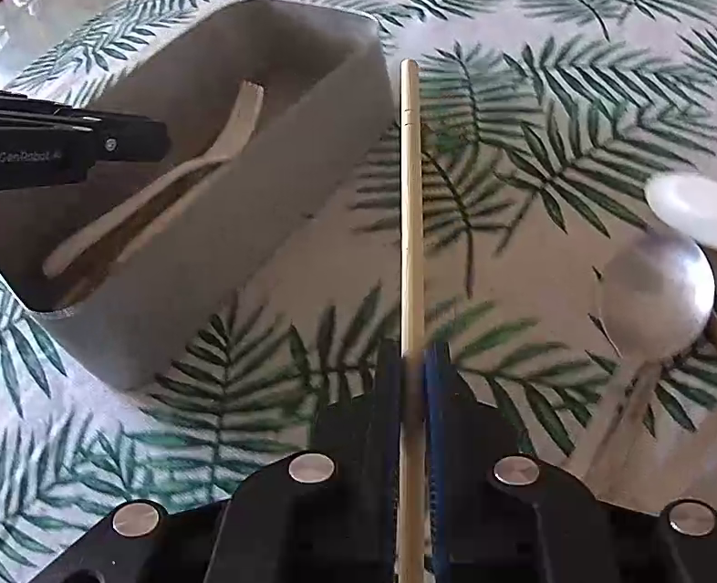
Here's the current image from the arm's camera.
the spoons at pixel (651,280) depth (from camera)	8 inches
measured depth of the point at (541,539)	3 inches
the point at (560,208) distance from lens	9 inches
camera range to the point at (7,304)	10 inches
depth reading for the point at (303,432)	8 inches
